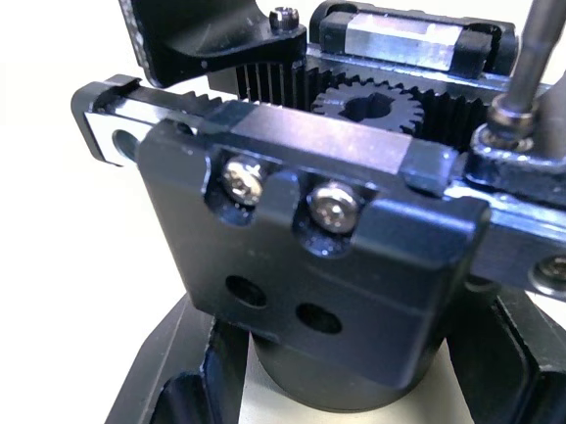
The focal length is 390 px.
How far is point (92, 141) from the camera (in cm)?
6.4
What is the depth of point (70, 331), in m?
0.10
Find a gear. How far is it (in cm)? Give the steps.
Position in the image: (382, 107)
Edge pixels: (322, 92), (423, 115)
Size in the image = √((423 - 322)² + (115 - 92)²) = 104 px
Physical size ≈ 1.5 cm
Distance = focal length · physical size / size in the image = 390 · 1.5 / 104 = 5.6 cm
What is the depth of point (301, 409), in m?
0.09
